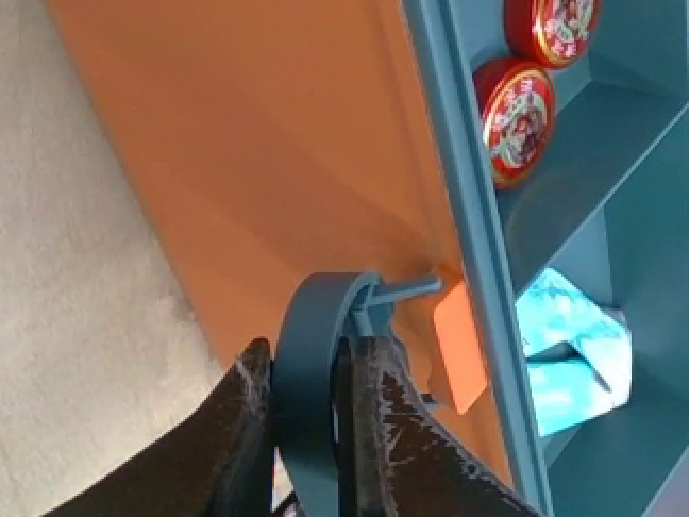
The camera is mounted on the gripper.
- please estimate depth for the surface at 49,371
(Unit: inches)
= 10.0
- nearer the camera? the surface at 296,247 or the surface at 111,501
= surface at 111,501
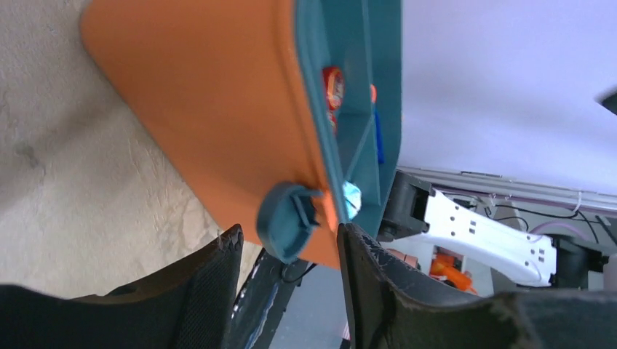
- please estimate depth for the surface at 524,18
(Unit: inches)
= 17.5
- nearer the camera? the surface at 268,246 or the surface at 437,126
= surface at 268,246
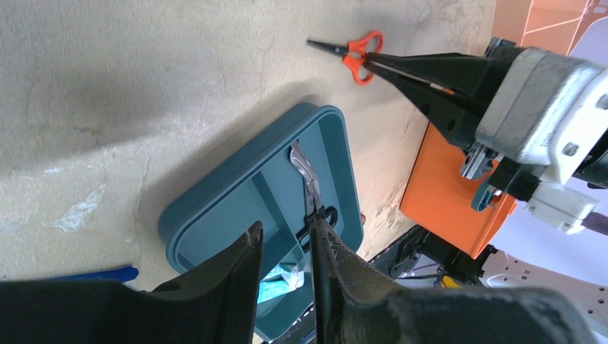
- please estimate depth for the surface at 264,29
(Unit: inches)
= 7.4
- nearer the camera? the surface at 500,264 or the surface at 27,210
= surface at 27,210
